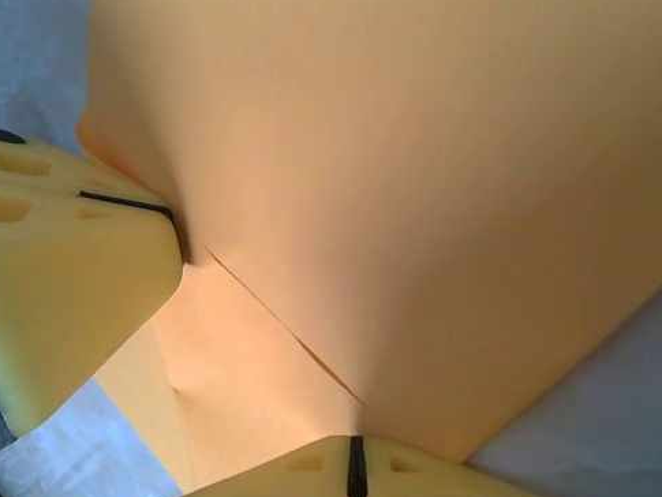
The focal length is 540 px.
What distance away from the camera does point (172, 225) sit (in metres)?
0.105

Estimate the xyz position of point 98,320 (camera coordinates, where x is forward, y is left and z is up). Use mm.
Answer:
(94, 40, -12)

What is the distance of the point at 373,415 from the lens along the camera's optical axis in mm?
88

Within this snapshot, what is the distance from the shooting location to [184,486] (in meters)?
0.158

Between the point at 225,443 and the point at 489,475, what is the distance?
0.074 metres

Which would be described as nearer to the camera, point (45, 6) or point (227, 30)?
point (227, 30)

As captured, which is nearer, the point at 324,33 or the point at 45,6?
the point at 324,33

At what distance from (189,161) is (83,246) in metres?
0.023

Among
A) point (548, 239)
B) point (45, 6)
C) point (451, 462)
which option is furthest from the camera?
point (45, 6)

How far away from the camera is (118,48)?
99 mm

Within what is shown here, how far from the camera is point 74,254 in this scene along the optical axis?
0.087 meters

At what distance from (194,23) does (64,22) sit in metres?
0.041

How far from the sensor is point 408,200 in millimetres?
68

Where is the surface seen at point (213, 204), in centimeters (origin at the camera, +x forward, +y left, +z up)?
(9.7, 2.1, 0.8)

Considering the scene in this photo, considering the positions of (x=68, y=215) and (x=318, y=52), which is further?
(x=68, y=215)

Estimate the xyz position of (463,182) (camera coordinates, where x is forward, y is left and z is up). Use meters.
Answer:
(0.062, -0.015, 0.008)

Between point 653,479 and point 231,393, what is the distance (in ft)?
0.275

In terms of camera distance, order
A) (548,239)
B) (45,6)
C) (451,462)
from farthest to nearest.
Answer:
(45,6) > (451,462) > (548,239)

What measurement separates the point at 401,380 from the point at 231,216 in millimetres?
40

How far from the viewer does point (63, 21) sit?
0.354 feet

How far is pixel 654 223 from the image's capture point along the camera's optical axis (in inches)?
1.95

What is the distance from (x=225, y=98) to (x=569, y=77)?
0.172ft

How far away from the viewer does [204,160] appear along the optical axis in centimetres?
9.4
